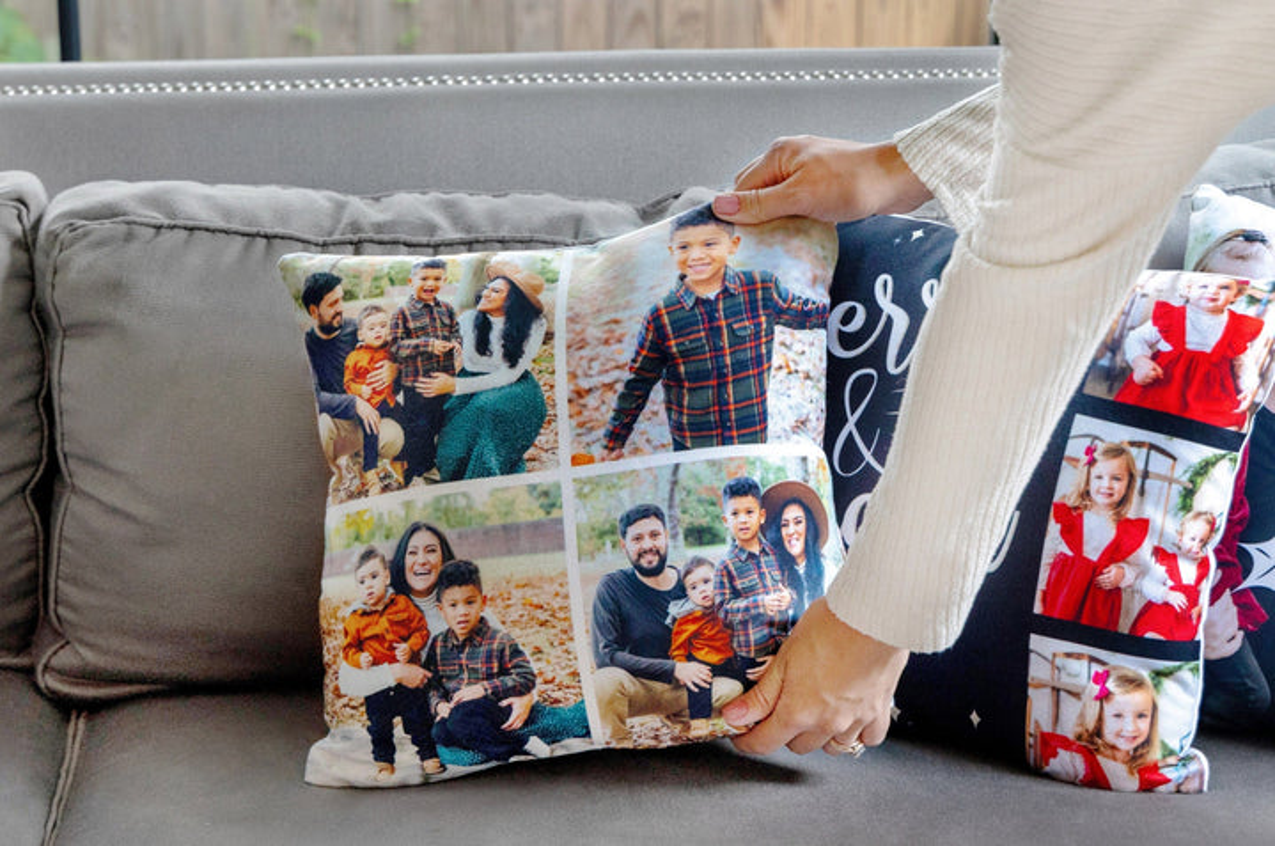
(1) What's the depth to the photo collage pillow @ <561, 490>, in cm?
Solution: 138.8
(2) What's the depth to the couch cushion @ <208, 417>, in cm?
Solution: 153.2
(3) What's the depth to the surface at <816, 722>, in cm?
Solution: 133.4
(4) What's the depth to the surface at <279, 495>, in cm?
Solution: 153.3
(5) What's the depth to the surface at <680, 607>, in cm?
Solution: 136.0
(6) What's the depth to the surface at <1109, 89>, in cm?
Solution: 111.8
